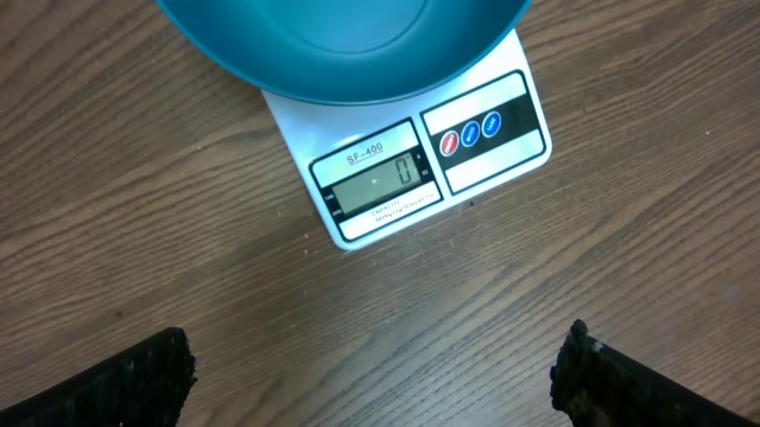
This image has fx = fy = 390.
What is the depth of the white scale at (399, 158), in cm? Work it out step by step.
Actual span ≈ 15.1 cm
Opposite edges: (301, 173), (538, 99)
Span in the image = sqrt((538 - 301)^2 + (173 - 99)^2) = 248 px
Distance from the camera = focal length * actual span / span in the image = 390 * 15.1 / 248 = 23.7 cm
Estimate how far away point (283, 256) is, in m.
0.25
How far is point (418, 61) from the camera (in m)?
0.19
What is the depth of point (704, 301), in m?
0.28
